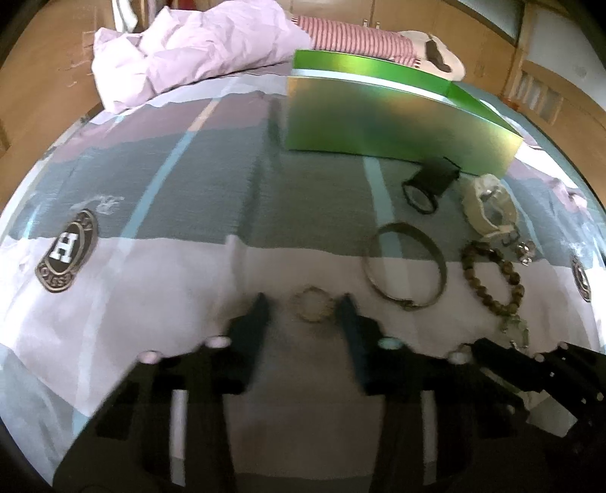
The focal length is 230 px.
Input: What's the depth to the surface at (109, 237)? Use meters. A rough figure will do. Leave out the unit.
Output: 0.13
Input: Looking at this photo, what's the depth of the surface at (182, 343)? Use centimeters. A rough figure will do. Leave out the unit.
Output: 10
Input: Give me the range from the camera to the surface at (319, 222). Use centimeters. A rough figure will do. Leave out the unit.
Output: 15
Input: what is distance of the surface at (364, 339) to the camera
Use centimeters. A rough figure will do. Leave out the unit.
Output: 8
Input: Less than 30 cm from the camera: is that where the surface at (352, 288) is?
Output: Yes
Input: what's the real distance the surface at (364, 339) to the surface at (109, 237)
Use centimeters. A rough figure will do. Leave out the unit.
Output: 19
